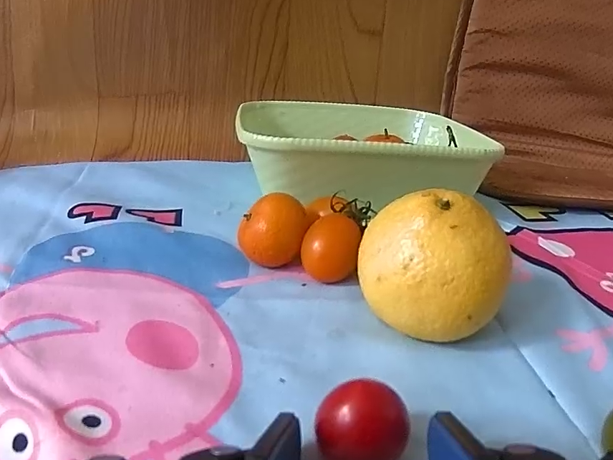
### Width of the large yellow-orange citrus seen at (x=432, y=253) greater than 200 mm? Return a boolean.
false

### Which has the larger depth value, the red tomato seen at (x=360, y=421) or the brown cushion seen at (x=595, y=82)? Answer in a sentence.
Of the pair the red tomato seen at (x=360, y=421) and the brown cushion seen at (x=595, y=82), the one farther out is the brown cushion.

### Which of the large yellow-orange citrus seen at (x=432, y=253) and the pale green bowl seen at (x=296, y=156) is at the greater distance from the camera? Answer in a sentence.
As for the large yellow-orange citrus seen at (x=432, y=253) and the pale green bowl seen at (x=296, y=156), the farther away is the pale green bowl.

